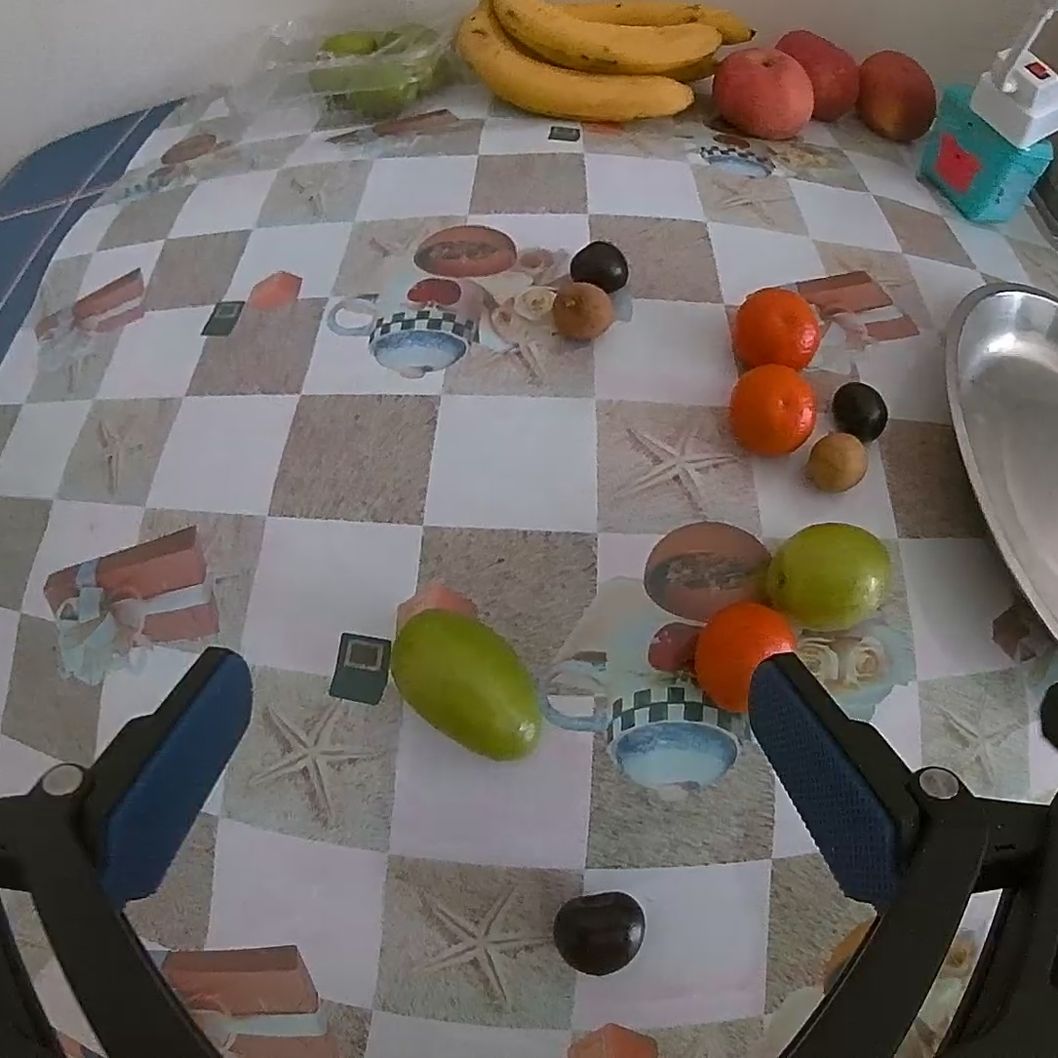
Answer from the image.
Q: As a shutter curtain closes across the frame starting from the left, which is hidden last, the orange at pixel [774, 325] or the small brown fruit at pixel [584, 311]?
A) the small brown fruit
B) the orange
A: B
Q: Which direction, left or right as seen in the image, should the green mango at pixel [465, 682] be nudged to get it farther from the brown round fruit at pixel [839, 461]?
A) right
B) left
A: B
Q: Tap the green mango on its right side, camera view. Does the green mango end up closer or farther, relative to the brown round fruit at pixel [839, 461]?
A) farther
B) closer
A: A
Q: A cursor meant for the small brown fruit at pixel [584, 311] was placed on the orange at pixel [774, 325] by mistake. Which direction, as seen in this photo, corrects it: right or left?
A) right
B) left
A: B
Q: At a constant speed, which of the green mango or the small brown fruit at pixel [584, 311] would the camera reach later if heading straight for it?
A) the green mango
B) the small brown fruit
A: B
